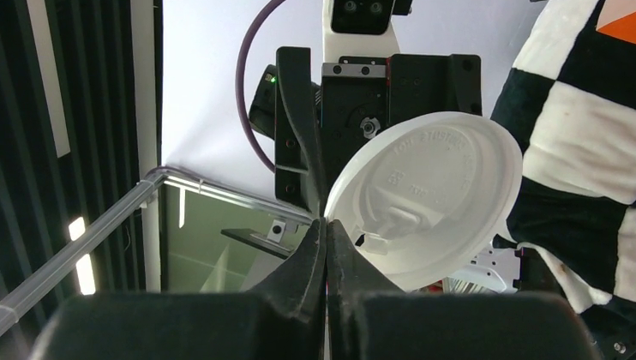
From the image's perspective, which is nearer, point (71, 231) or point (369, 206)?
point (369, 206)

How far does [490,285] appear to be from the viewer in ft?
1.771

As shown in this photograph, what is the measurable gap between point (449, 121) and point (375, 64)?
0.425 feet

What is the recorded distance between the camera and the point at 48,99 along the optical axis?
6.035 feet

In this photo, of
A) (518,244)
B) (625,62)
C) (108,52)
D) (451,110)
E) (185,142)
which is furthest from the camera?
(108,52)

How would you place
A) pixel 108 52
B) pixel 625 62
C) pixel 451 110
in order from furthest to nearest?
pixel 108 52, pixel 625 62, pixel 451 110

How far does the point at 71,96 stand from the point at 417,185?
7.403 ft

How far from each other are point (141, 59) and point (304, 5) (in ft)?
6.325

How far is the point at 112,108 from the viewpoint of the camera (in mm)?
2220

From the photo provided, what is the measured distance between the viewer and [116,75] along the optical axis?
7.099ft

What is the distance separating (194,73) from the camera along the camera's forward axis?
82.4 cm

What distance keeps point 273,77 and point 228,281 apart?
3417 millimetres

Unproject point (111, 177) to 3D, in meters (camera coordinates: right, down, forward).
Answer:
(-1.288, -0.019, 2.337)

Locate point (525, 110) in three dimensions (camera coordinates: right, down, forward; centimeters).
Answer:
(32.1, -10.8, 55.7)

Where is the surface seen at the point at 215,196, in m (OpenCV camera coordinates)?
(-0.260, 0.043, 0.953)

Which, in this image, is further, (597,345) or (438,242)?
(597,345)

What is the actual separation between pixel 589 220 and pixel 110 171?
2467 mm

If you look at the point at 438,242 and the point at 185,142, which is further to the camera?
the point at 185,142

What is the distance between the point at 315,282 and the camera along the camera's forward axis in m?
0.082

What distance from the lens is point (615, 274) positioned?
480mm

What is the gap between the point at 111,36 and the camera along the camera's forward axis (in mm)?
2069

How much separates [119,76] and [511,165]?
96.28 inches

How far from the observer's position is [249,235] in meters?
1.011
